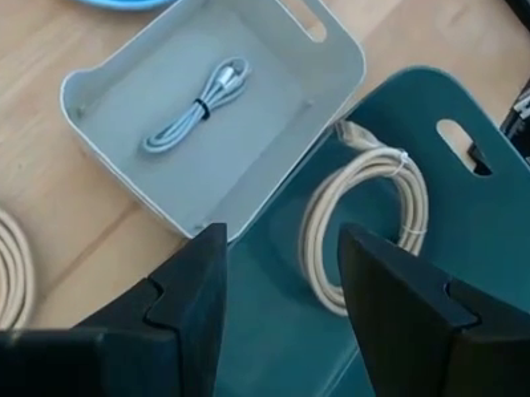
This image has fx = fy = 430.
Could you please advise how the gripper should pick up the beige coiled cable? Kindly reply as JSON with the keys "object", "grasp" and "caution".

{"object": "beige coiled cable", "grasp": "close gently around the bundled strands on one side of the coil", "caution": "avoid pulling on the connector or a single loose strand"}

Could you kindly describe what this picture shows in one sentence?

A dark gripper is positioned above a dark teal bin holding a coiled beige cable, beside a light grey bin with a bundled light blue cable, on a wooden surface.

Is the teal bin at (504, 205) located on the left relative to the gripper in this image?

No

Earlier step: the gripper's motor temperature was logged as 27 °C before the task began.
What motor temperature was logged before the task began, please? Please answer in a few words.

27 °C

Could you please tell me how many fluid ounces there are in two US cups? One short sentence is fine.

There are 16 US fluid ounces in two US cups.

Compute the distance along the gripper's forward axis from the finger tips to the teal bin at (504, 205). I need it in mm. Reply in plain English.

For the fingertips to be even with the teal bin at (504, 205), the arm must advance 214 mm.

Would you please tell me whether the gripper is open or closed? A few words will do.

The gripper is open.

